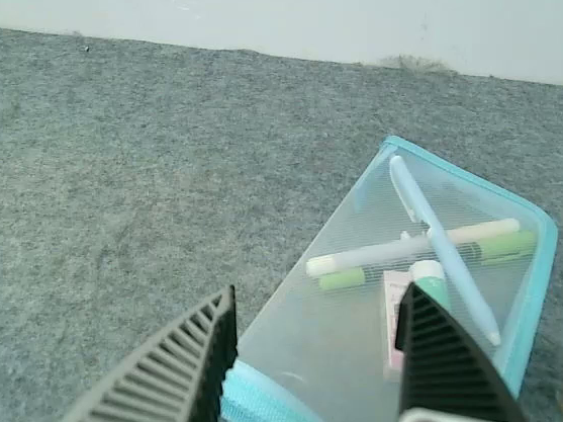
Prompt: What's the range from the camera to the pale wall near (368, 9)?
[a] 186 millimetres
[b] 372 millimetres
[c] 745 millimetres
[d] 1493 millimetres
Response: [b]

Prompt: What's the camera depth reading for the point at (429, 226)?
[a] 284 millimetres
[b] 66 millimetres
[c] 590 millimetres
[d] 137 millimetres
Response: [a]

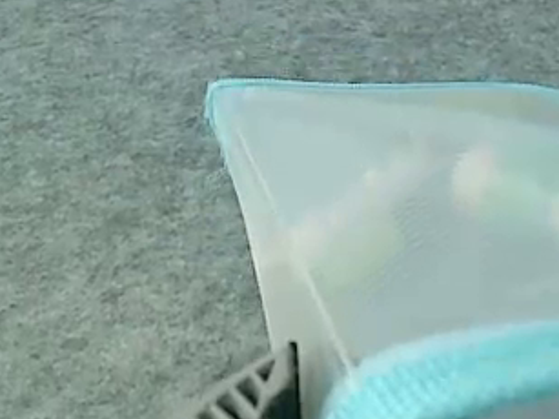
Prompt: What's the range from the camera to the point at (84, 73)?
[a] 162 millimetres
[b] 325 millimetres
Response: [b]

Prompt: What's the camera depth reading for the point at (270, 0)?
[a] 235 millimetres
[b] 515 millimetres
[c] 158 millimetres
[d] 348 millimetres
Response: [d]

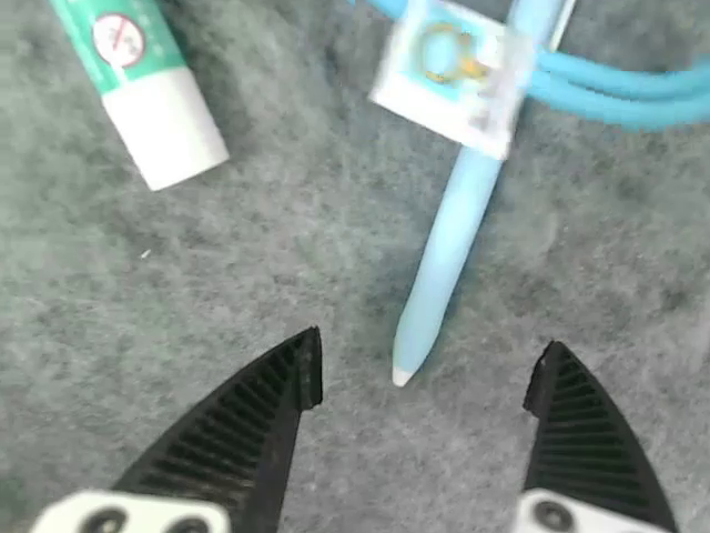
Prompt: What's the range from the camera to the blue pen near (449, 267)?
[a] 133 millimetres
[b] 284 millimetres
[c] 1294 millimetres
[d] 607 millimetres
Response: [a]

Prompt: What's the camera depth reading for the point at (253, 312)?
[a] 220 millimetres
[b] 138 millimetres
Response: [b]

